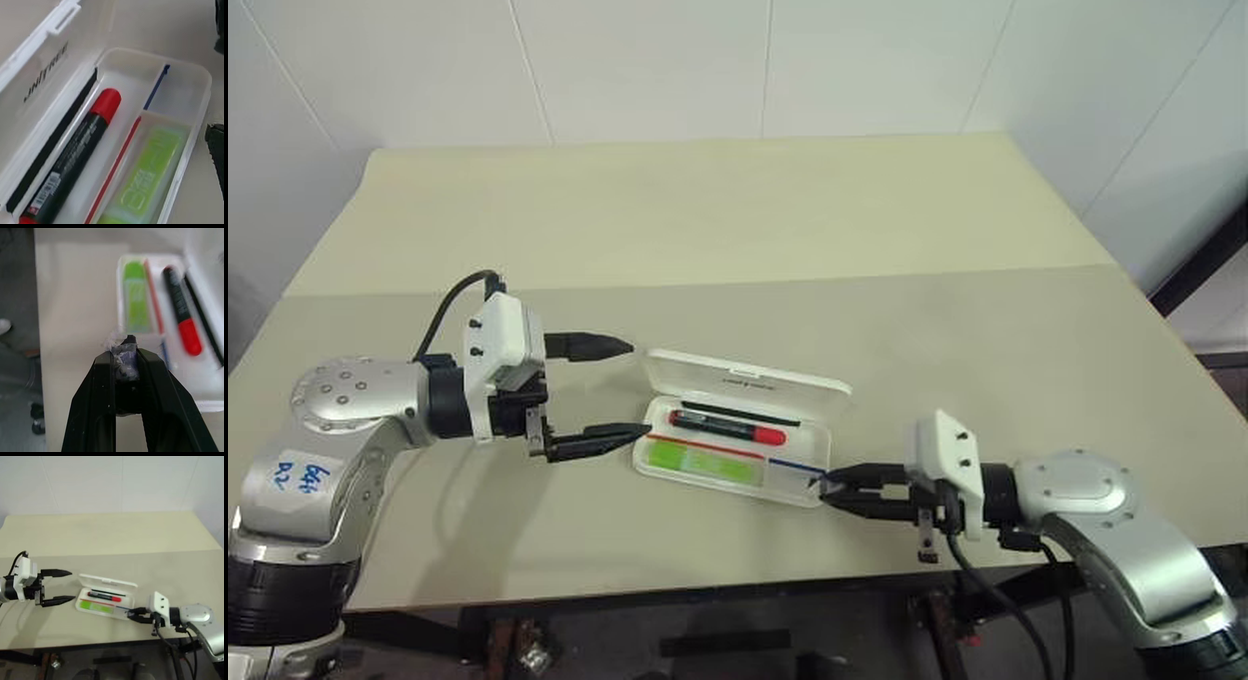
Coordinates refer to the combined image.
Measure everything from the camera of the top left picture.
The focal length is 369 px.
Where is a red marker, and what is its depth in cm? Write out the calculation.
Location: (73, 167)
Opposite edges: (60, 157), (82, 170)
Apparent span = √((82 - 60)² + (170 - 157)²) = 26 px
Real span ≈ 1.6 cm
Depth = focal length · real span / apparent span = 369 · 1.6 / 26 = 22.7 cm
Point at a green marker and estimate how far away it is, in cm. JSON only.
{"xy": [129, 213], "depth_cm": 20.8}
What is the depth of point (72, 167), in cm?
22.9
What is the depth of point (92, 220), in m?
0.21
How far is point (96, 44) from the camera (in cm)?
29.0
